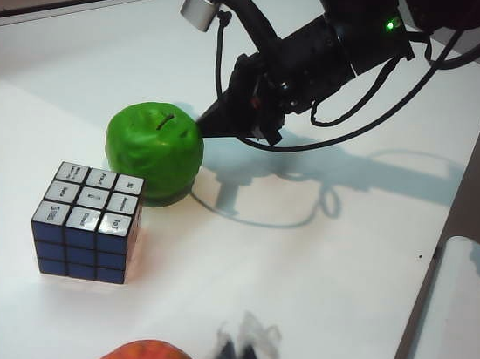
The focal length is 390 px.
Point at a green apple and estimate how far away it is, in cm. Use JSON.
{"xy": [154, 143], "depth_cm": 30.3}
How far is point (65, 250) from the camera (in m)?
0.260
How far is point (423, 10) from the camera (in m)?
0.275
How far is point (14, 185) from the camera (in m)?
0.322
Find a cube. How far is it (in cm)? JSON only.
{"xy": [86, 217], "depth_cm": 25.3}
